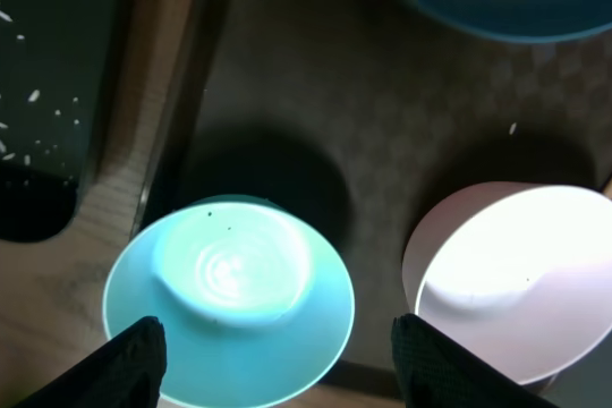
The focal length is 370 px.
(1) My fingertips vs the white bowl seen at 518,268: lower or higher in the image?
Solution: The fingertips are lower in the image.
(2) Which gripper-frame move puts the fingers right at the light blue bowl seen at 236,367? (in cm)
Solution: The move is 2.3 cm to the left, 10.8 cm down and 8.0 cm forward.
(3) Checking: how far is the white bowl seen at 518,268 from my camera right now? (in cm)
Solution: The depth is 22.8 cm.
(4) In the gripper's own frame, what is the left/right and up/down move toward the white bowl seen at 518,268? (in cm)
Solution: The sideways and vertical offset from the gripper's axis to the white bowl seen at 518,268 is 15.2 cm to the right and 6.4 cm down.
